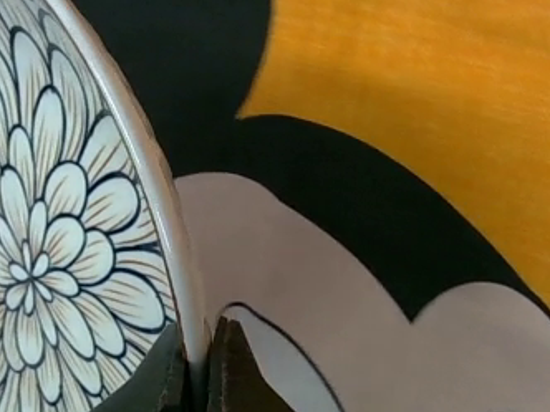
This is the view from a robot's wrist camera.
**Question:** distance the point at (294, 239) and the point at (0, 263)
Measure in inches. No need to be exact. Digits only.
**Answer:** 4

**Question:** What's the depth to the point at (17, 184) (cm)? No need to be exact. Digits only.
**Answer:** 20

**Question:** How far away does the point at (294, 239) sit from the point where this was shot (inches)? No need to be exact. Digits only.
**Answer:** 10

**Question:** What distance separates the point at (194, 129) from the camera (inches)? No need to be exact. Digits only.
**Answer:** 11

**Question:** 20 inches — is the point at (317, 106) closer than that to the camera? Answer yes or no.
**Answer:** Yes

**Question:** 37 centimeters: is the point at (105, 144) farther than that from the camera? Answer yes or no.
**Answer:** No

